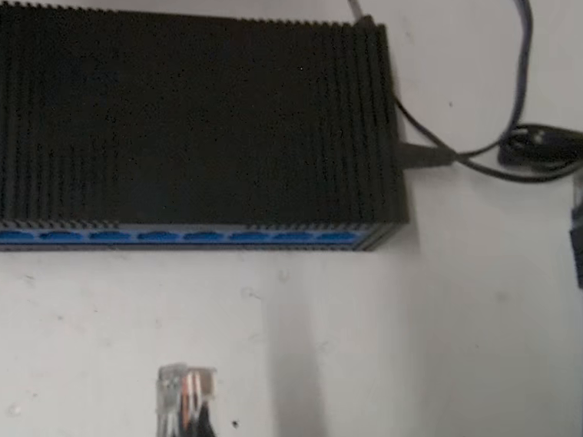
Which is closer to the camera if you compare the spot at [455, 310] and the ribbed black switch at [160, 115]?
ribbed black switch at [160, 115]
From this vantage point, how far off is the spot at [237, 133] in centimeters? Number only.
16.2
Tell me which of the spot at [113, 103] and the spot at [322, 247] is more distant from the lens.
spot at [322, 247]
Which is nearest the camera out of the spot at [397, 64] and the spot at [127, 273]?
spot at [127, 273]
